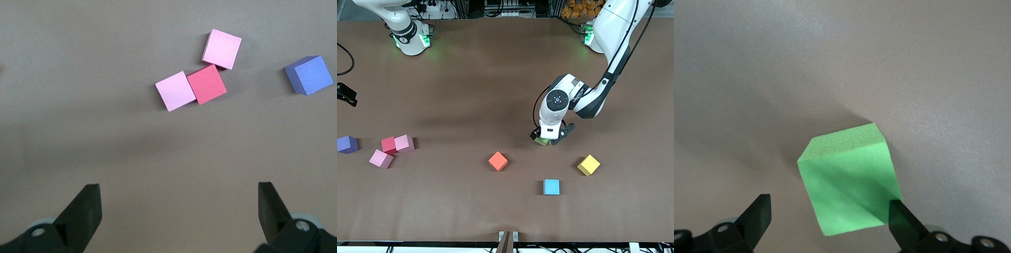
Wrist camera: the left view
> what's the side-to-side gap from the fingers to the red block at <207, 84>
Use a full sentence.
The lateral move that lines the hand up with the red block at <207, 84> is 3.2 centimeters to the right.
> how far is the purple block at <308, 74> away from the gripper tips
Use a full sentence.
The purple block at <308, 74> sits 43.0 centimeters from the gripper's fingertips.
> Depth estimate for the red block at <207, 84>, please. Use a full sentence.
From where the picture was taken, the red block at <207, 84> is about 51.4 centimeters away.
